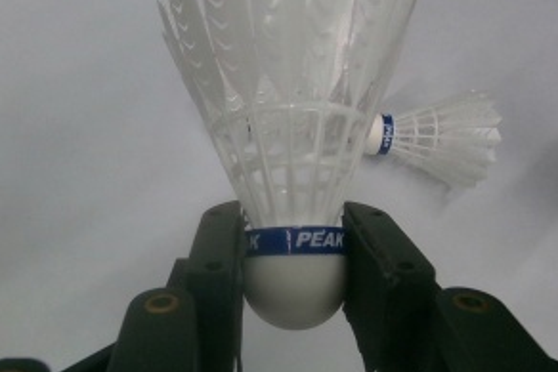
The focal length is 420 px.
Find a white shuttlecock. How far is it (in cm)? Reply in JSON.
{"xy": [442, 138], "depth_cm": 24.8}
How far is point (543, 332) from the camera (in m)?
0.276
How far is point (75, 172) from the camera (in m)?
0.213
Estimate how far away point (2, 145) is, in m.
0.205
